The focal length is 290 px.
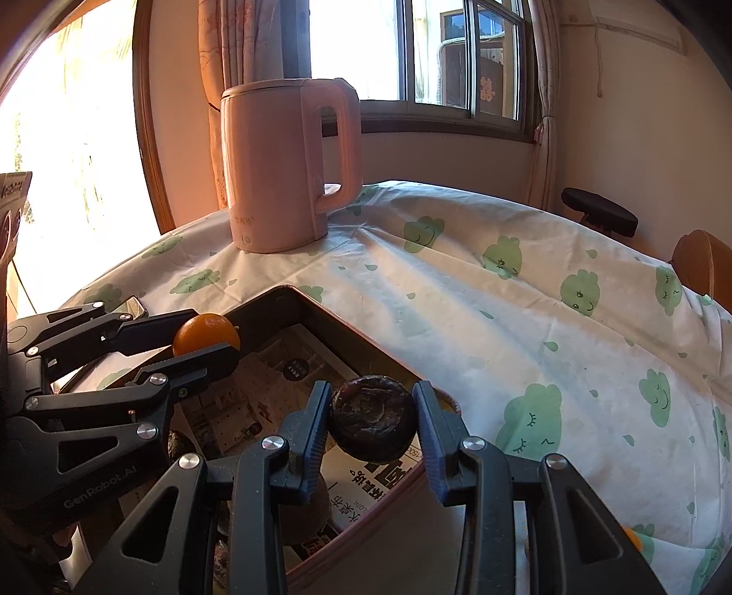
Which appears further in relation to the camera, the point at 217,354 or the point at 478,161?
the point at 478,161

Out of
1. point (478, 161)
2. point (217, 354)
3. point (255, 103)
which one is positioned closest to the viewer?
point (217, 354)

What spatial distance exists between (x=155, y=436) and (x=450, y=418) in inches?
3.95

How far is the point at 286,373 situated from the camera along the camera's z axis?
186 millimetres

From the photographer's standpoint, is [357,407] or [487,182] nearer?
[357,407]

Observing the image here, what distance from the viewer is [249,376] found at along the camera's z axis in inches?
7.26

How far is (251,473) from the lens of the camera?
60 mm

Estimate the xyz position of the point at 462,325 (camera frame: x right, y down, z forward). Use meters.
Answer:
(0.076, 0.022, 0.215)

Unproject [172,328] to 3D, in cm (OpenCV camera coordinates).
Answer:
(-10.8, 1.6, 13.2)

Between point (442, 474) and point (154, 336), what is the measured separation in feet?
0.494

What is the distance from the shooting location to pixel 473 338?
20.4 centimetres

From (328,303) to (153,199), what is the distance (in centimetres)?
95.2

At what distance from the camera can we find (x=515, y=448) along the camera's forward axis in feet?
0.431

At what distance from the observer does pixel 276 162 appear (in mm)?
287

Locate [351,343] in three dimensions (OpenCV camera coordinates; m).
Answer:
(-0.009, 0.028, 0.168)

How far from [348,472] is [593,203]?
2007mm

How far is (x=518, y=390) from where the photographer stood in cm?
16.3

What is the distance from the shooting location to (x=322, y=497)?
95mm

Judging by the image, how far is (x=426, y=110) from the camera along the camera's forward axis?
1.206m

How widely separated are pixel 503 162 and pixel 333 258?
1804mm

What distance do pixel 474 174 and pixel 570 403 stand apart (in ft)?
5.488

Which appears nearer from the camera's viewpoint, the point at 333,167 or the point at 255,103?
the point at 255,103

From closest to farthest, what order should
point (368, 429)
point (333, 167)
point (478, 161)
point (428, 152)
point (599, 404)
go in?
point (368, 429) → point (599, 404) → point (333, 167) → point (428, 152) → point (478, 161)
